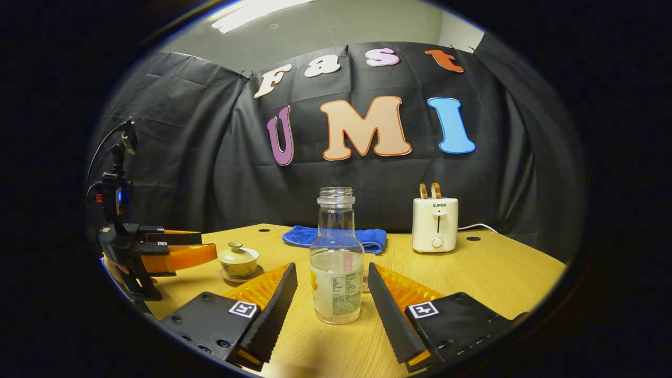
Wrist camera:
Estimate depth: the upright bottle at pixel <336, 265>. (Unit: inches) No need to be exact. Roughly 6 inches.
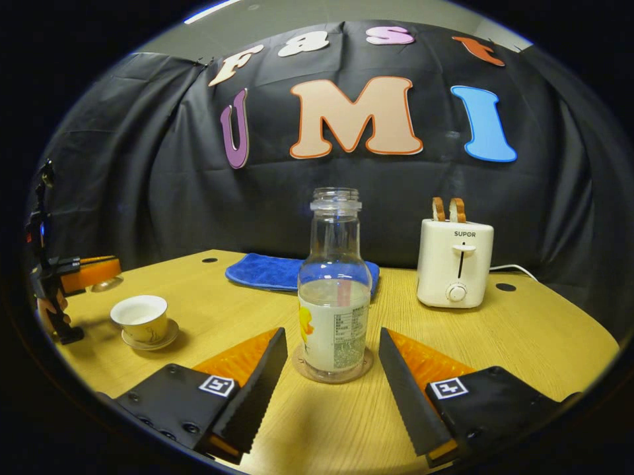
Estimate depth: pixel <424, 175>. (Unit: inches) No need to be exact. Roughly 17 inches.
